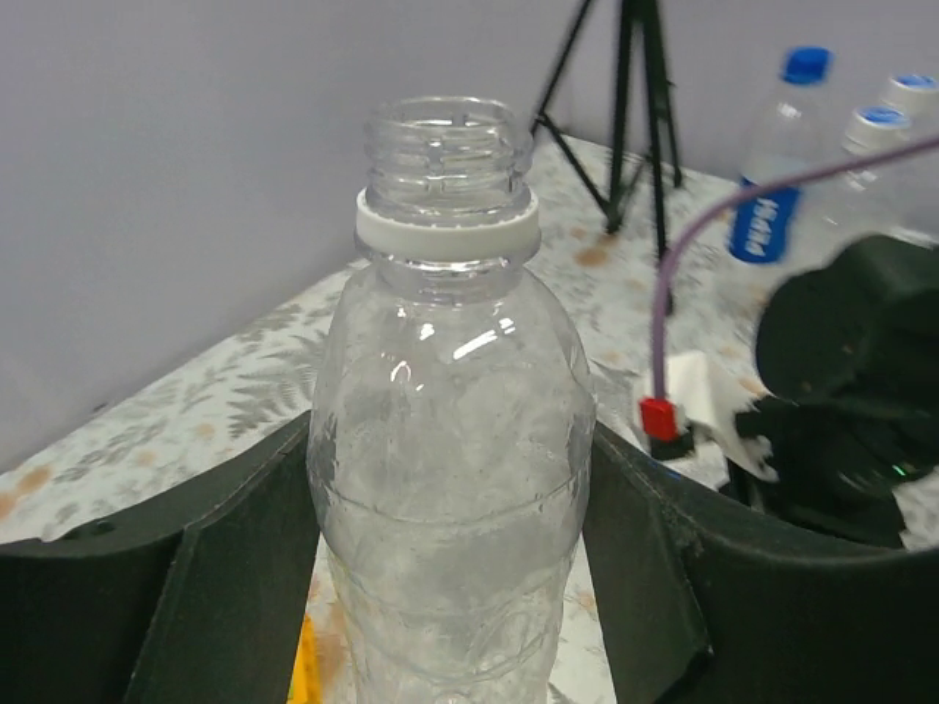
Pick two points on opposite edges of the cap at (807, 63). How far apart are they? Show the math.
True span ≈ 2.7 cm
Opposite edges: (807, 47), (807, 84)
Span in pixels = 84 - 47 = 37 px
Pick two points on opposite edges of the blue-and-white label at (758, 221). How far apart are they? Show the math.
True span ≈ 4.2 cm
Opposite edges: (737, 215), (786, 229)
Span in pixels = √((786 - 737)² + (229 - 215)²) = 51 px
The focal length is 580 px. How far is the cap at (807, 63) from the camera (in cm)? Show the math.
Depth = focal length × true span / span in pixels = 580 × 2.7 / 37 = 42.3 cm
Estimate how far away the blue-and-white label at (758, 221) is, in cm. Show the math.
Depth = focal length × true span / span in pixels = 580 × 4.2 / 51 = 47.8 cm
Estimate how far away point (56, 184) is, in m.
0.488
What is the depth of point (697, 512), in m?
0.084
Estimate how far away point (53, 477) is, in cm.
53.3
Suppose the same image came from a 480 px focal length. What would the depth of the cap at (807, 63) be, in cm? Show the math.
Depth = focal length × true span / span in pixels = 480 × 2.7 / 37 = 35.0 cm
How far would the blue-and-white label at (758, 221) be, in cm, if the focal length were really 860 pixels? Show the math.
Depth = focal length × true span / span in pixels = 860 × 4.2 / 51 = 70.8 cm
